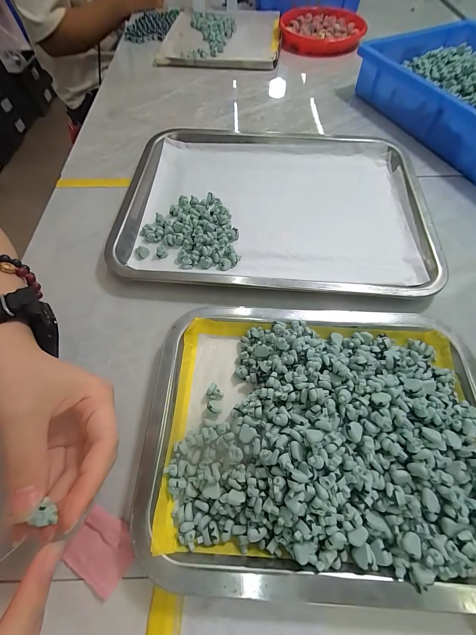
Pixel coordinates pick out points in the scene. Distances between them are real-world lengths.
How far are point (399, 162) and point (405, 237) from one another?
13.5 cm

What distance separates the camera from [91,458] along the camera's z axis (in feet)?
0.48

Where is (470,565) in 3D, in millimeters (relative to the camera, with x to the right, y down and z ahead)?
(137, 146, 152)

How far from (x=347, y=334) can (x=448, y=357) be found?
0.292 ft

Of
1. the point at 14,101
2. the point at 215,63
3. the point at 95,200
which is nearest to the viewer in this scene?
the point at 95,200

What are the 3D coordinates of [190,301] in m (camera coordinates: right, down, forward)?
(-0.049, -0.016, 0.265)

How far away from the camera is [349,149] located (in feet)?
1.22

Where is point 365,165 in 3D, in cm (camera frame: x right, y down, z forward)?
(18.2, -21.7, 36.8)

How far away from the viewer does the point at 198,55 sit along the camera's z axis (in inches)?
20.98

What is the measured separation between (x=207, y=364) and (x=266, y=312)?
0.235 feet

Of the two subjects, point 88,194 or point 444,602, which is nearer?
point 444,602

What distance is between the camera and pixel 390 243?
29.8 centimetres

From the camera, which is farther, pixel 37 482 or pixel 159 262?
pixel 159 262

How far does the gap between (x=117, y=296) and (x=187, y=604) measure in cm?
24.7

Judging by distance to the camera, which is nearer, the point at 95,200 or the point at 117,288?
the point at 117,288

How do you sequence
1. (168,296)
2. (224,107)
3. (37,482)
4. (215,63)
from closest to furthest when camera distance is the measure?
(37,482) → (168,296) → (224,107) → (215,63)

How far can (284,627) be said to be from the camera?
154 millimetres

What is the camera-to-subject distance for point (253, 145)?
372 mm

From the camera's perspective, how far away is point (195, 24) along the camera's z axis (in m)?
0.67

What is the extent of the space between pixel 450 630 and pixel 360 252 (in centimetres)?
29.8

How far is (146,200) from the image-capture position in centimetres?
32.7

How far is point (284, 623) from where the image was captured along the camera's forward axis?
0.15 meters

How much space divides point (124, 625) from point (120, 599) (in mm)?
12
